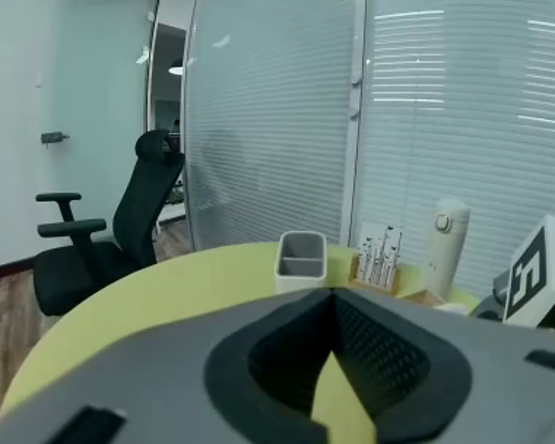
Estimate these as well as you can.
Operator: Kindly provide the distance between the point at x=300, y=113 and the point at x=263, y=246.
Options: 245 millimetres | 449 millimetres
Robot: 449 millimetres
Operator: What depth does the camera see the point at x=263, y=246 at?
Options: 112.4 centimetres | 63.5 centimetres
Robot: 63.5 centimetres
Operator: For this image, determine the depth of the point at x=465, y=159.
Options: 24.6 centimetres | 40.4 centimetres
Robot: 40.4 centimetres
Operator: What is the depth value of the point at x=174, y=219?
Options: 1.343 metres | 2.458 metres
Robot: 2.458 metres
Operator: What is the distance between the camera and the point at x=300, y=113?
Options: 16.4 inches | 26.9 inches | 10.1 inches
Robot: 26.9 inches
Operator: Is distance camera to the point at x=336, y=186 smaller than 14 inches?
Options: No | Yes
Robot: No
